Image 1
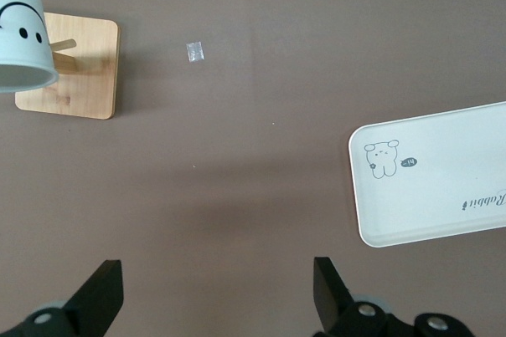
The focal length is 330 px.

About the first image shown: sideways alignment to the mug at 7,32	18 cm left.
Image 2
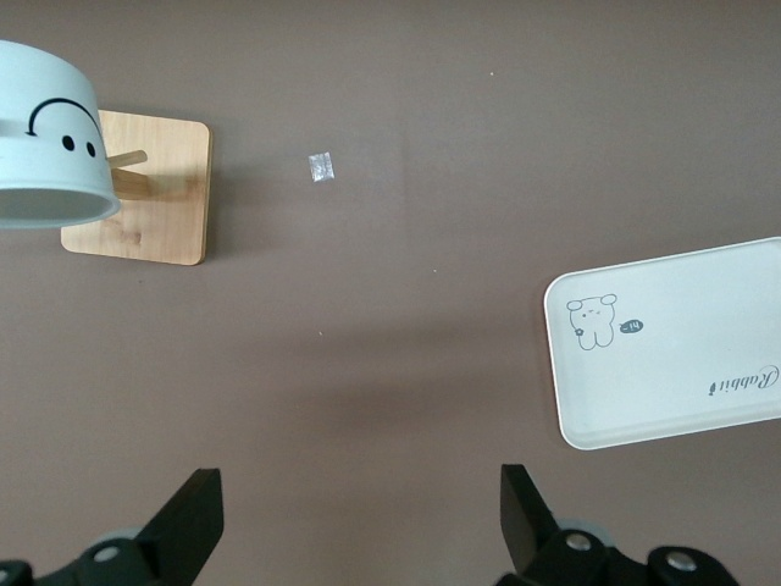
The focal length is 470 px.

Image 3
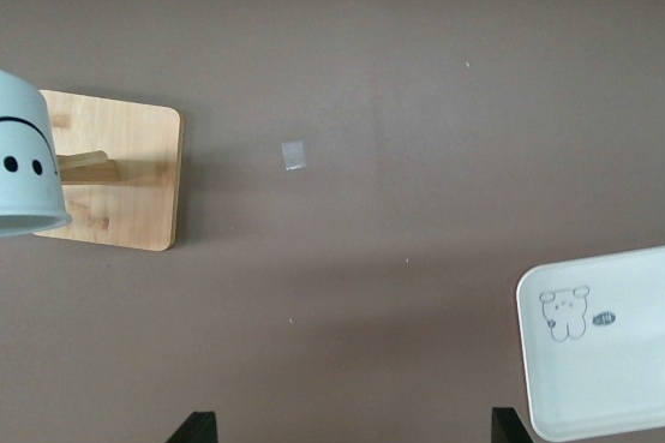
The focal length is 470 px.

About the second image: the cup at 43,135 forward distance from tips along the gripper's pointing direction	11 cm.
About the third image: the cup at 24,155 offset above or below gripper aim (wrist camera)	10 cm up.
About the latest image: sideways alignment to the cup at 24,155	20 cm left.
